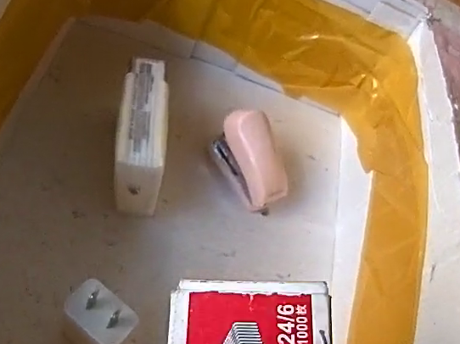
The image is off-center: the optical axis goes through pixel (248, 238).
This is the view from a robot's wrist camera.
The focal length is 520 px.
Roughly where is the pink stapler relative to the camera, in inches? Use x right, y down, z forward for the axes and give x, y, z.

(0.0, -1.9, 12.0)

